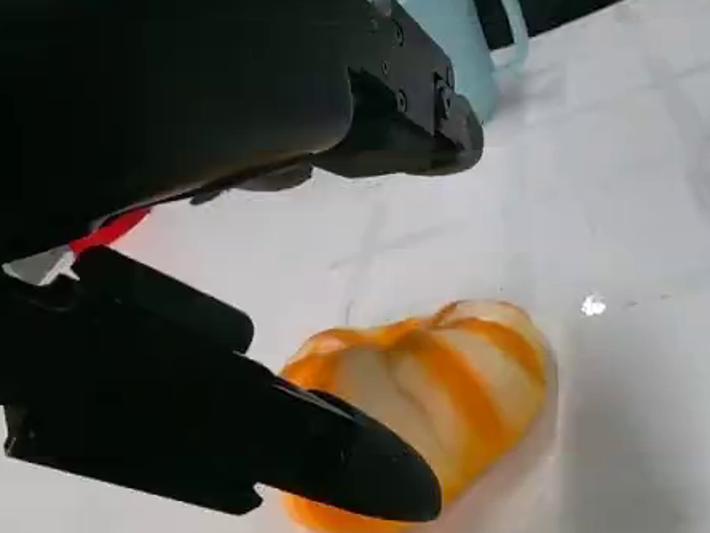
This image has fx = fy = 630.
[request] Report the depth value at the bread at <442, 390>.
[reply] 19.2 centimetres.
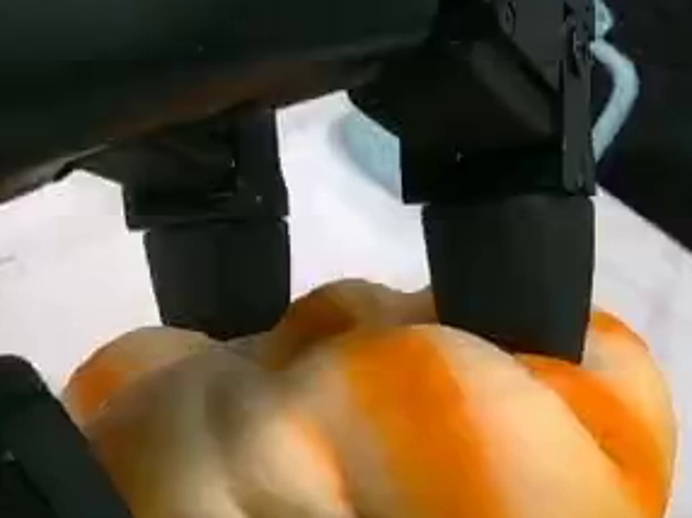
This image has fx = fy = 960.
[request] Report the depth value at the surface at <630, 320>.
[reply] 40.0 centimetres.
